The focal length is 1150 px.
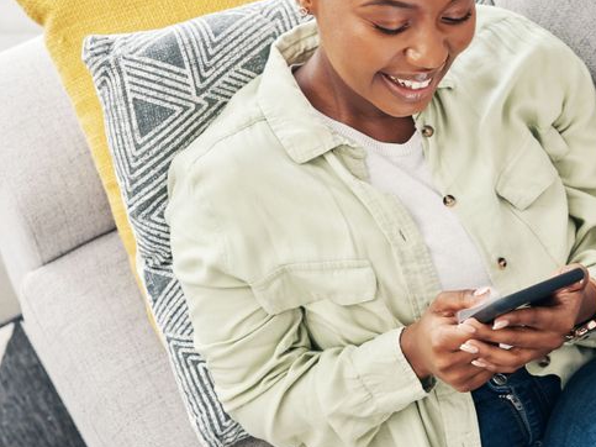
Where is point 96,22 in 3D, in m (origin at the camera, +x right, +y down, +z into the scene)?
(-0.24, -0.24, 1.38)

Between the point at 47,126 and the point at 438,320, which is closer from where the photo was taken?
the point at 438,320

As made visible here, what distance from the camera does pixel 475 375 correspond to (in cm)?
113

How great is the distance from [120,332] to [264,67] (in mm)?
369

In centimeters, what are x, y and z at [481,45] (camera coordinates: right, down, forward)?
(21, -20, 129)

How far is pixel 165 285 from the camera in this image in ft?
4.28

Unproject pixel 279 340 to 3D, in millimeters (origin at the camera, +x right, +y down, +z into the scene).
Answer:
(-19, 122, 1202)

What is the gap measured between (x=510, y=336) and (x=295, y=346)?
24 centimetres

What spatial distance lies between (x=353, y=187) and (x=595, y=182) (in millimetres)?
276

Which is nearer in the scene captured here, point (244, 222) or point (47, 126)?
point (244, 222)

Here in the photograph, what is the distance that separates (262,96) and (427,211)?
214 millimetres

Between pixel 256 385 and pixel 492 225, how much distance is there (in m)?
0.30

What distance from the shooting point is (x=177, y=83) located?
50.0 inches

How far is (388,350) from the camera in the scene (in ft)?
3.78

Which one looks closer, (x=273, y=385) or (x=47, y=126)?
(x=273, y=385)

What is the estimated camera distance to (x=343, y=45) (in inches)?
43.3

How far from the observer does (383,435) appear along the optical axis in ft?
4.00

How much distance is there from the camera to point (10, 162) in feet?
4.76

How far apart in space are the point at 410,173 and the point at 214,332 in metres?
0.27

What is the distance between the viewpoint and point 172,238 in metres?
1.22

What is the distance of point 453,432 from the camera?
1209 millimetres
